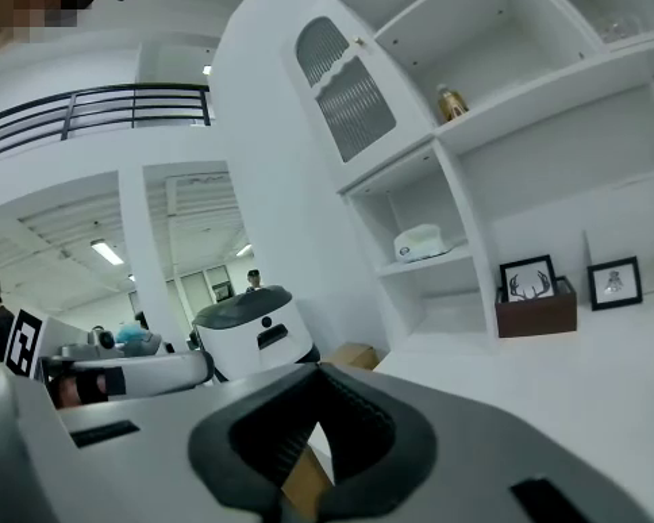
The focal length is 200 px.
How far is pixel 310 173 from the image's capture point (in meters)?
1.005

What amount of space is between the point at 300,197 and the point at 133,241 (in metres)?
1.314

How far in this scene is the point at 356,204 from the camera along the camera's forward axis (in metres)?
0.575

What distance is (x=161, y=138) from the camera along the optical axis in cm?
137.1

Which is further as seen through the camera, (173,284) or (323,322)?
(173,284)

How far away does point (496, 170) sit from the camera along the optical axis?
1.525 feet

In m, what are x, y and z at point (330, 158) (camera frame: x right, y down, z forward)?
(0.010, -0.299, 0.561)

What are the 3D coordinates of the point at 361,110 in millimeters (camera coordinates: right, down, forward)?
(89, -386, 452)

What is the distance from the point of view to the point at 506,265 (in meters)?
0.494

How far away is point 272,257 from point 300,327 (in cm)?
65.0

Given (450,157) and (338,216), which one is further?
(338,216)

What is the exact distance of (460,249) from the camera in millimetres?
414

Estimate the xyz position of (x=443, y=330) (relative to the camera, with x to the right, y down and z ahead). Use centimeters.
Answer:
(36.0, 21.0, 56.2)

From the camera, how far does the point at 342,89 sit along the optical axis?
0.466 meters

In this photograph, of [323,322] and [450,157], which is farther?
[323,322]

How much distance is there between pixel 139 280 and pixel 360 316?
5.042 ft

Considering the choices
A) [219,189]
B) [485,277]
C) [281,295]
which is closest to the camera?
[485,277]

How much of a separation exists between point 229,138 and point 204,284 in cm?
358.8

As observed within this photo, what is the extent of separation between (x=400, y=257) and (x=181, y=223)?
338.4 centimetres

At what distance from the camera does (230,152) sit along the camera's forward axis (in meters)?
1.661

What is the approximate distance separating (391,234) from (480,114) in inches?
16.93

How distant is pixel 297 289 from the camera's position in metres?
1.353

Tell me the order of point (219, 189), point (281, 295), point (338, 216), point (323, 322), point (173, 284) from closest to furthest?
point (338, 216), point (281, 295), point (323, 322), point (219, 189), point (173, 284)
